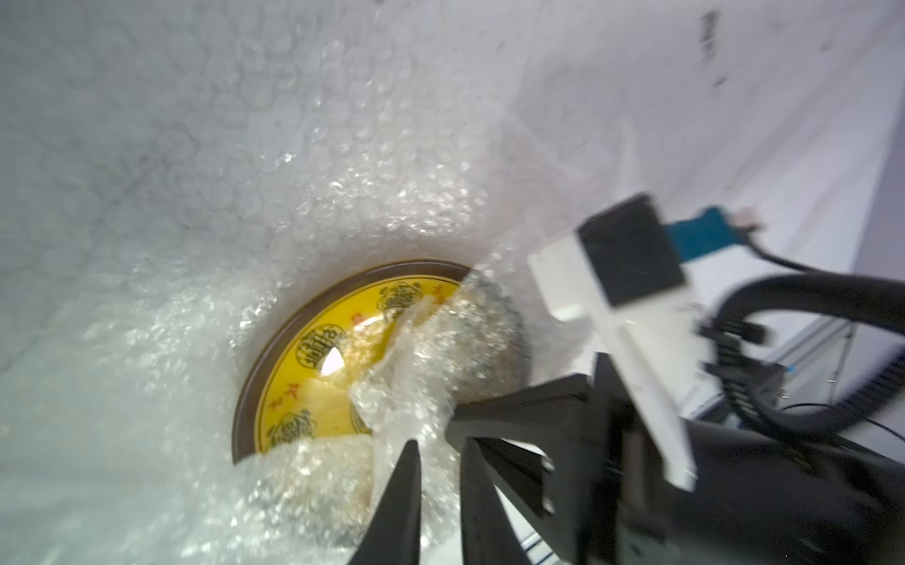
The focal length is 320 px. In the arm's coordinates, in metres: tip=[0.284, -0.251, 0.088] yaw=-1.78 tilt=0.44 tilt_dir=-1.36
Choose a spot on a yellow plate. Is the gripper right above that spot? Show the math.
Yellow plate: at (328, 344)
Going straight down, the gripper lands at: (393, 349)
Gap right in the image ≈ -0.028 m
Gap up in the image ≈ 0.007 m
Image right, in the arm's axes = (cos(yaw), sin(yaw)) = (cos(-1.78), sin(-1.78)) = (-0.208, -0.978)
Image up, in the arm's axes = (-sin(yaw), cos(yaw)) = (0.978, -0.208)
Move = gap right * image right + gap up * image up = -0.028 * (-0.208, -0.978) + 0.007 * (0.978, -0.208) = (0.013, 0.026) m
New position = tip + move = (0.284, -0.251) + (0.013, 0.026) = (0.297, -0.225) m
Distance to move = sqrt(0.013^2 + 0.026^2) = 0.029 m
Lined up (within 0.02 m)? 0.029 >= 0.02, so no
